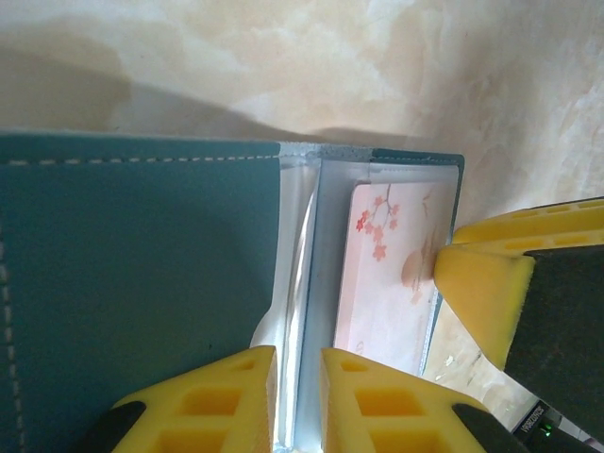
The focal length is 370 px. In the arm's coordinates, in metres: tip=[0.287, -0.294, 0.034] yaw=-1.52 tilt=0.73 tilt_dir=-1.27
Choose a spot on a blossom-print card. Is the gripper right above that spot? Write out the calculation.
Blossom-print card: at (399, 226)
Going straight down, the gripper lands at: (274, 347)
Error right in the picture ≈ 0.041 m
Error up in the picture ≈ 0.028 m
Picture right, in the arm's axes = (cos(yaw), sin(yaw)) = (cos(-1.52), sin(-1.52)) = (0.051, -0.999)
Picture up, in the arm's axes = (-sin(yaw), cos(yaw)) = (0.999, 0.051)
Move = error right × picture right + error up × picture up = 0.041 × (0.051, -0.999) + 0.028 × (0.999, 0.051) = (0.030, -0.040) m
Target = tip + move = (0.287, -0.294) + (0.030, -0.040) = (0.317, -0.334) m
Length of the move = √(0.030² + (-0.040)²) = 0.050 m
Lined up (within 0.02 m)? 0.050 ≥ 0.02, so no
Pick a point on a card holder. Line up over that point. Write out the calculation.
Card holder: at (158, 257)
Going straight down, the gripper lands at: (274, 347)
Error right in the picture ≈ -0.032 m
Error up in the picture ≈ 0.036 m
Picture right, in the arm's axes = (cos(yaw), sin(yaw)) = (cos(-1.52), sin(-1.52)) = (0.051, -0.999)
Picture up, in the arm's axes = (-sin(yaw), cos(yaw)) = (0.999, 0.051)
Move = error right × picture right + error up × picture up = -0.032 × (0.051, -0.999) + 0.036 × (0.999, 0.051) = (0.034, 0.034) m
Target = tip + move = (0.287, -0.294) + (0.034, 0.034) = (0.321, -0.260) m
Length of the move = √(0.034² + 0.034²) = 0.048 m
Lined up before moving (within 0.02 m)? 0.048 ≥ 0.02, so no
